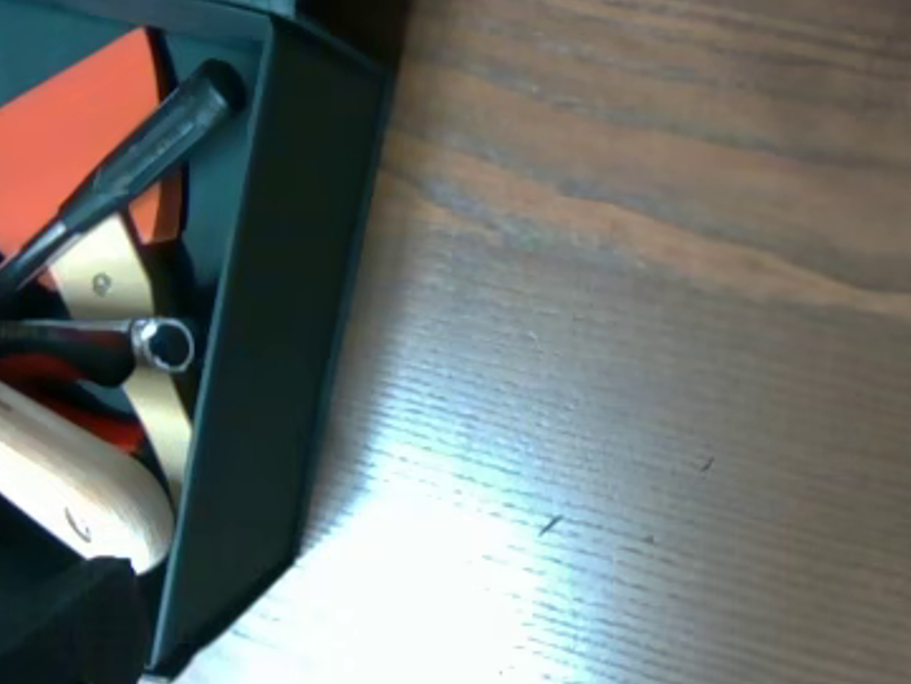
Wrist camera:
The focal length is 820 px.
[INFO] required lateral move for the cream handle at column 82, row 488: Left.
[INFO] end effector to the cream handle at column 82, row 488 axial: 11 centimetres.
